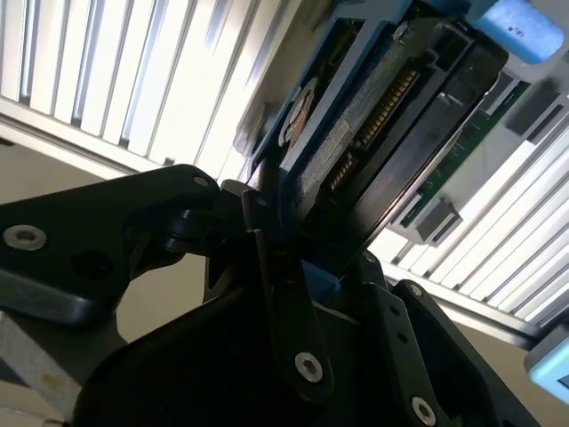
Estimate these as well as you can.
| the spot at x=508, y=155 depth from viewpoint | 28.8 centimetres. |
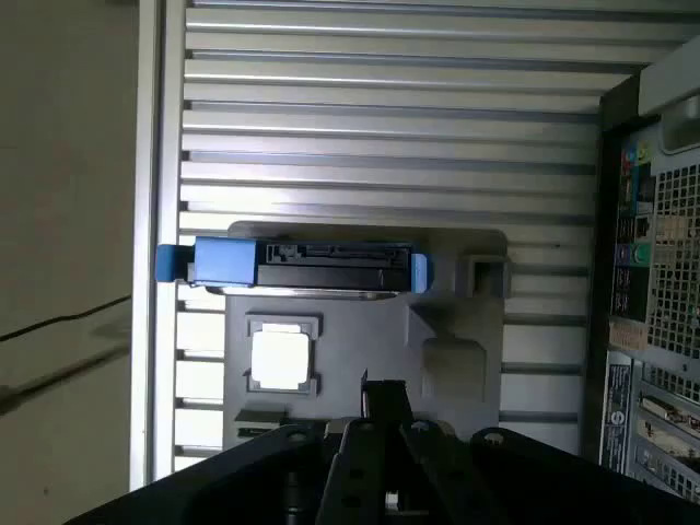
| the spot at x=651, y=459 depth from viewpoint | 28.1 centimetres. |
